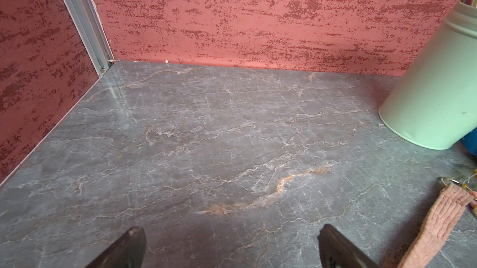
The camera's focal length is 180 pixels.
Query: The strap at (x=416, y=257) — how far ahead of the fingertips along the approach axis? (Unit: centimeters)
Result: About 3.5 cm along the axis.
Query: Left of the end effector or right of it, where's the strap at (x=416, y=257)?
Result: I'm going with right.
